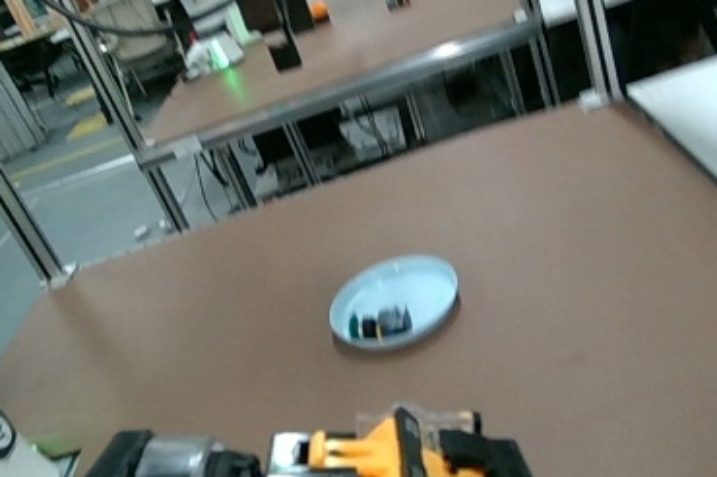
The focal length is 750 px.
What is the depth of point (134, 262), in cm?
144.9
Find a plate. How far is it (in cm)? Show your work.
Pixel: (417, 286)
Edges: (330, 325), (458, 282)
Apparent size = √((458 − 330)² + (325 − 282)²) = 135 px
Actual size ≈ 18.5 cm
Depth = focal length × actual size ÷ apparent size = 750 × 18.5 ÷ 135 = 102.8 cm
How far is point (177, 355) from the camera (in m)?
1.11
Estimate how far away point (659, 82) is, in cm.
141.4
